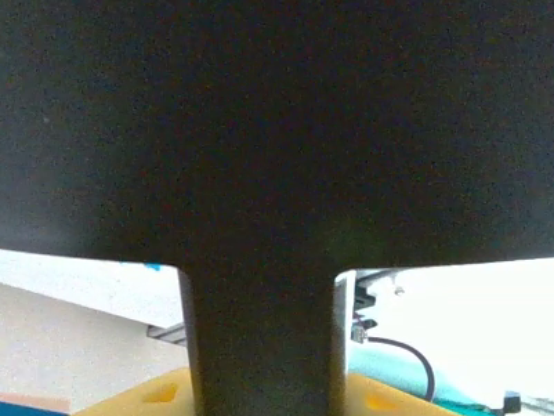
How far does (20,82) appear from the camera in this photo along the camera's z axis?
4.6 centimetres

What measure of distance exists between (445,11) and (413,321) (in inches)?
22.07

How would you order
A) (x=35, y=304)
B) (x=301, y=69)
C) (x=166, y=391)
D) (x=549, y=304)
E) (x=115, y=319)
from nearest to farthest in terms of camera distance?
(x=301, y=69) → (x=166, y=391) → (x=549, y=304) → (x=35, y=304) → (x=115, y=319)

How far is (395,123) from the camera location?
4.7 cm

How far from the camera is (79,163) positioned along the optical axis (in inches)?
1.95

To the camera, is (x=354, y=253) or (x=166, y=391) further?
(x=166, y=391)

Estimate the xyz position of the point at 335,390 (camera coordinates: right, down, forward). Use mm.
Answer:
(7, 21, 63)

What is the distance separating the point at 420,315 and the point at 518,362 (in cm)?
21.2

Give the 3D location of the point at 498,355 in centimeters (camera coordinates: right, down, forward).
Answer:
(26.5, 17.7, 65.3)

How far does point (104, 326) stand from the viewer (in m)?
0.768

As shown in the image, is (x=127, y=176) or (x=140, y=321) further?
(x=140, y=321)

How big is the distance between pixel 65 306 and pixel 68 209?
76.0cm

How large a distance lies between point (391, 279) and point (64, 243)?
435 millimetres

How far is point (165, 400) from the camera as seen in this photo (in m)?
0.081

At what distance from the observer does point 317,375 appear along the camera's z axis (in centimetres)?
6.1

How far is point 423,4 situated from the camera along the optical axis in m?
0.042

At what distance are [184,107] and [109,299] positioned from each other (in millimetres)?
651

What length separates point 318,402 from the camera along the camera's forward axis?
0.063m

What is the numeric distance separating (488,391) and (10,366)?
700mm

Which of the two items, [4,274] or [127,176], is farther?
[4,274]

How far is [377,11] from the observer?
0.140 feet

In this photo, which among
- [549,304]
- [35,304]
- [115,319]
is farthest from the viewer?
[115,319]

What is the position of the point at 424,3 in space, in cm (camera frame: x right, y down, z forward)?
(1.2, -1.6, 4.2)
